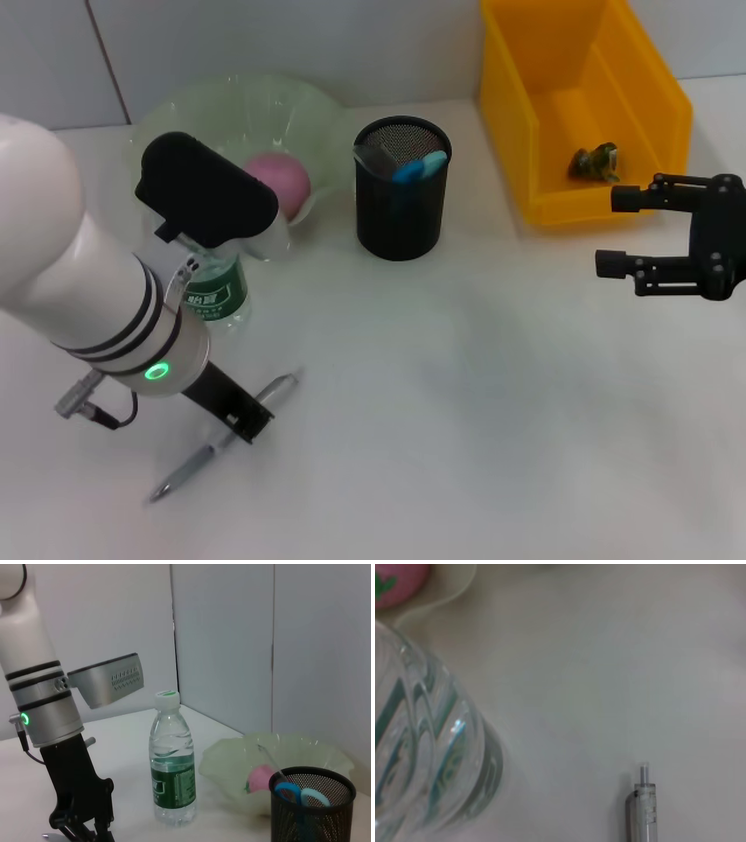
Need depth of the spot at (540, 635) from the camera. -> Approx. 21.8 centimetres.
Report the depth value at the spot at (606, 648). -> Approx. 21.7 centimetres.
What's the camera's distance to the spot at (697, 744)? -> Approx. 20.3 centimetres.
What distance separates the spot at (571, 699) from the camera? -> Approx. 20.8 centimetres.
What depth would a depth sensor at the camera report for the spot at (576, 731)? -> Approx. 20.3 centimetres.
How far is it from the spot at (606, 648) over to the spot at (571, 699)? -> Approx. 4.0 centimetres.
Find the depth of the spot at (576, 813). -> Approx. 19.2 centimetres.
Tell me if the spot at (501, 798) is nearer to the camera than 10 centimetres. -> No.
